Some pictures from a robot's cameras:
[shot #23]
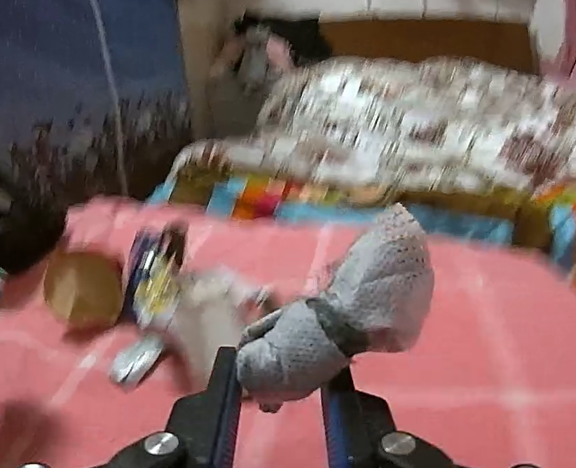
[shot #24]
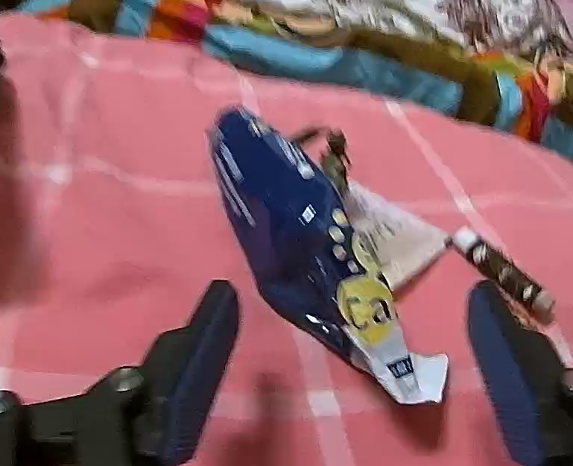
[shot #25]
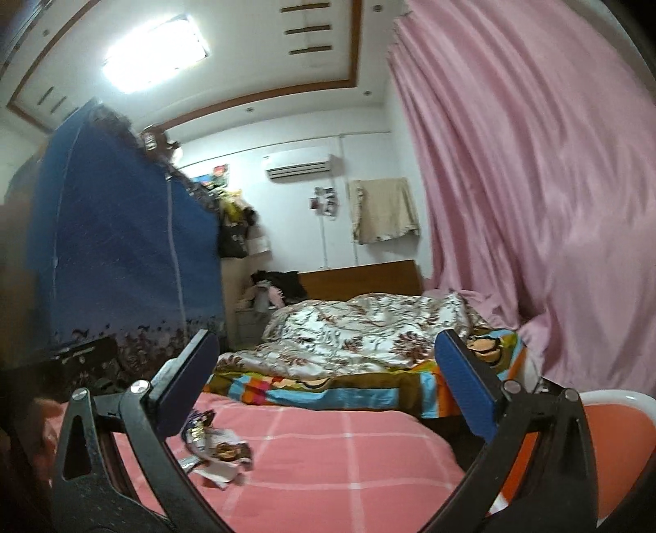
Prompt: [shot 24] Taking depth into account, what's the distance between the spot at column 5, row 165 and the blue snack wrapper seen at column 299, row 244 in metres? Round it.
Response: Roughly 0.14 meters.

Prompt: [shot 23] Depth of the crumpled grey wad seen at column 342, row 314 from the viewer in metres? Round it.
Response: Roughly 0.10 meters.

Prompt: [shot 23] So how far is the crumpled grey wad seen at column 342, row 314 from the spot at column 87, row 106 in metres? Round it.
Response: Roughly 1.30 meters.

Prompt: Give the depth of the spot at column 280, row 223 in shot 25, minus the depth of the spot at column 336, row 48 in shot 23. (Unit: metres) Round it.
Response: 0.52 meters.

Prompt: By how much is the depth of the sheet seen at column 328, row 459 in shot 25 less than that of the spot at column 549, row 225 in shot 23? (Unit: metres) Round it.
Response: 0.37 meters.

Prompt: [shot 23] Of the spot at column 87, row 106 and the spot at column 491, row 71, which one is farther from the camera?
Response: The spot at column 491, row 71.

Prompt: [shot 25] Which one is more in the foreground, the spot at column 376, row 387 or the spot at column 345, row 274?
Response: The spot at column 376, row 387.

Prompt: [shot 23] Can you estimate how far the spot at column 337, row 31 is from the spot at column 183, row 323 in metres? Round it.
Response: Roughly 2.58 meters.

